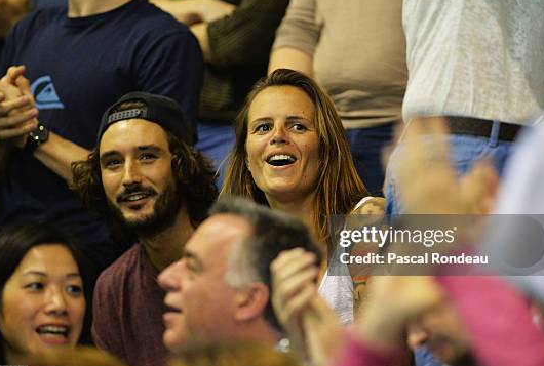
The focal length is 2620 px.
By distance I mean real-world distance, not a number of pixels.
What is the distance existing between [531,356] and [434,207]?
29 centimetres

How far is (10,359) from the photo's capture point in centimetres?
727

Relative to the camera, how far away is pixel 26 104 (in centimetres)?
849

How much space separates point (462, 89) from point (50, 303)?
204 centimetres

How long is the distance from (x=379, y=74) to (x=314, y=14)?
0.61 m

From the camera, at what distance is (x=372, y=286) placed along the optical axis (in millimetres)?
6181

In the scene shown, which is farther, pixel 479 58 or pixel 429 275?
pixel 479 58

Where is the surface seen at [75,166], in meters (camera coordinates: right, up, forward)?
(-0.62, 0.05, 8.30)

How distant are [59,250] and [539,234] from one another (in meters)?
3.41

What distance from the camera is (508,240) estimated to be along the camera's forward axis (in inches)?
167

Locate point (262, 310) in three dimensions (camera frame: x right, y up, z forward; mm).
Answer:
(-19, -249, 5114)

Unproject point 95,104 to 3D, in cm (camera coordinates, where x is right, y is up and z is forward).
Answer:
(-59, 26, 870)

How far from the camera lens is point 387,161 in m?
5.38

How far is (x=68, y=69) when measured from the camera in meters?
8.90

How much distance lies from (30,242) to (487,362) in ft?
11.9

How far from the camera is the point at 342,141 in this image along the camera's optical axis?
7.50 m

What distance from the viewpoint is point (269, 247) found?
5.16 m

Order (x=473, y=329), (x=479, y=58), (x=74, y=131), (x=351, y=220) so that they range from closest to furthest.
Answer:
(x=473, y=329) → (x=479, y=58) → (x=351, y=220) → (x=74, y=131)

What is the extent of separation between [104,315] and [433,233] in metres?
3.07

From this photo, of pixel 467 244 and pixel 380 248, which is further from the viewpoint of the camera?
pixel 380 248

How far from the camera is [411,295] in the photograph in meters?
3.89

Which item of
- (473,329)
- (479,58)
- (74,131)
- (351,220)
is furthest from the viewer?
(74,131)

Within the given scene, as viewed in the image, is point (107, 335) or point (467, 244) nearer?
point (467, 244)
